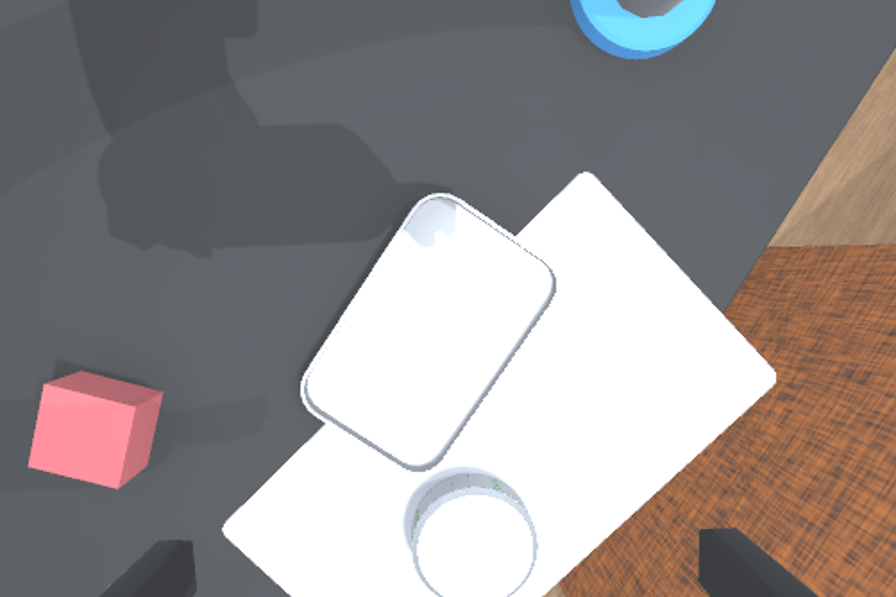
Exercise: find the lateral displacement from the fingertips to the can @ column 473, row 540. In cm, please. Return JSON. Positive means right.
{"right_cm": 2.4}
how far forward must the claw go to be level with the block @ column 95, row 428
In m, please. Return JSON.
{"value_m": 0.248}
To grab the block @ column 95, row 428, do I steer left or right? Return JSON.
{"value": "left"}
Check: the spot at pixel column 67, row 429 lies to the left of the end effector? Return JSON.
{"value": true}
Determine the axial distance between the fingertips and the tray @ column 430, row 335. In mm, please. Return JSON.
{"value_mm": 298}
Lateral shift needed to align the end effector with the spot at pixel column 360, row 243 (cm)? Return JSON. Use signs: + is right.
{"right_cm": -5.2}
